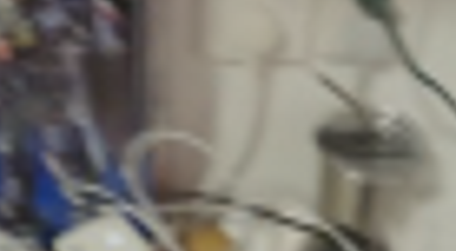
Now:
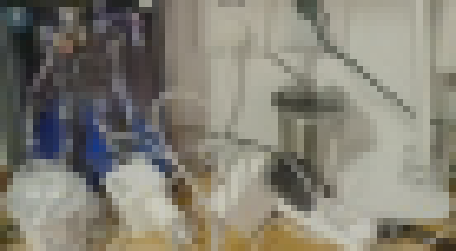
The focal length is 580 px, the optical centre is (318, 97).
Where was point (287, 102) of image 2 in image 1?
[335, 141]
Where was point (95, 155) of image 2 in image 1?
[51, 204]
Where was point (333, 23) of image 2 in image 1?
[408, 24]
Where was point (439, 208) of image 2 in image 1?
out of view
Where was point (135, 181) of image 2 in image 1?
out of view
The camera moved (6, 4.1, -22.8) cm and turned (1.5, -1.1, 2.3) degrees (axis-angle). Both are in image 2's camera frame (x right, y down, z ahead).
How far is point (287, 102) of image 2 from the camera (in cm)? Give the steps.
Same point in image 1: (335, 141)
Lens distortion: small
Without the rotation = (335, 141) rotated by (-1.5, 1.1, -2.3) degrees = (348, 155)
Parallax in x = 348 - 287 = 61 px
Pixels from centre = 348 - 318 = 30 px
Depth = (focal length · move right - pixels from centre · move ahead) / parallax = (580 · 6 - 30 · (-22.8)) / 61 = (3480 - (-684)) / 61 = 4164 / 61 = 68.3 cm
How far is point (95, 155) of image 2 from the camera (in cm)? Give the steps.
Same point in image 1: (51, 204)
Lens distortion: too large to triangulate
Estimated depth ≈ 67.2 cm
